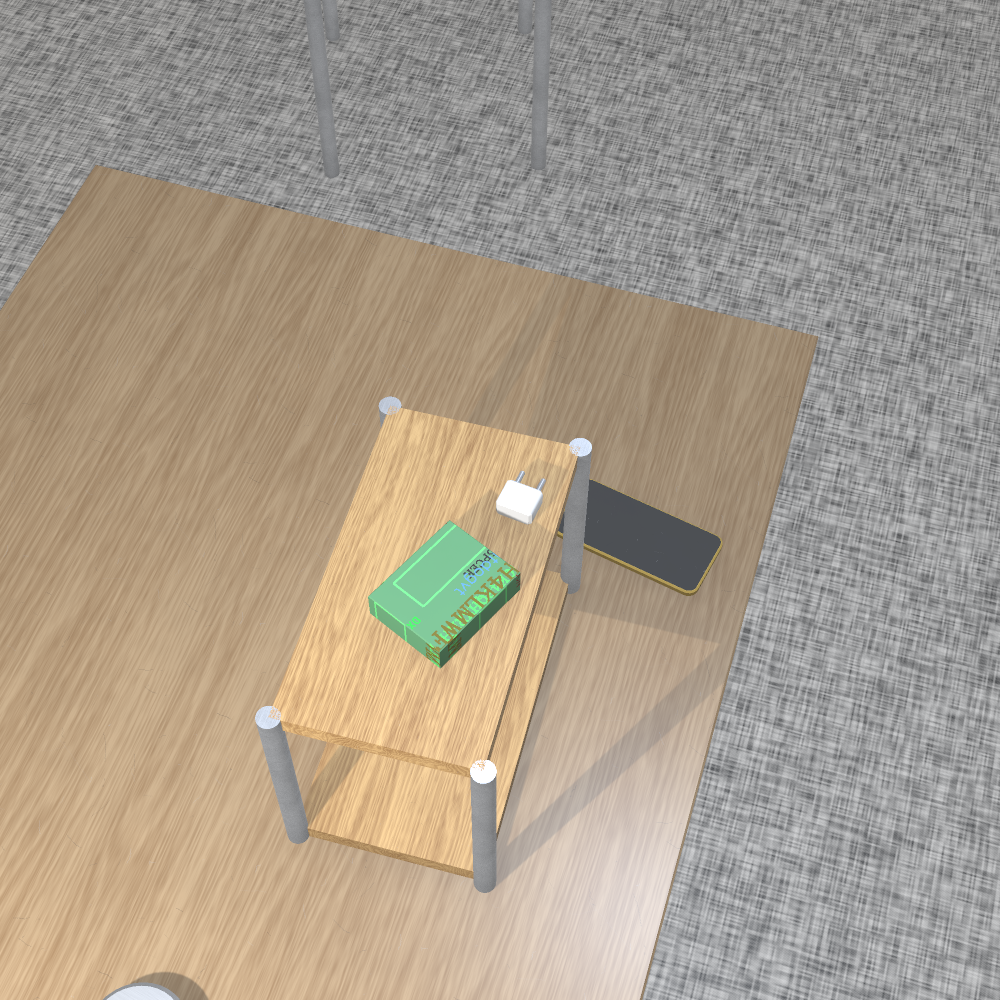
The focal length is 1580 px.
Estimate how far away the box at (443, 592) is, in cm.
127.2
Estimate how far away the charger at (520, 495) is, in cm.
134.3
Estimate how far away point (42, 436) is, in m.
1.64
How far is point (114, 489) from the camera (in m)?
1.60
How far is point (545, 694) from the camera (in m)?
1.47
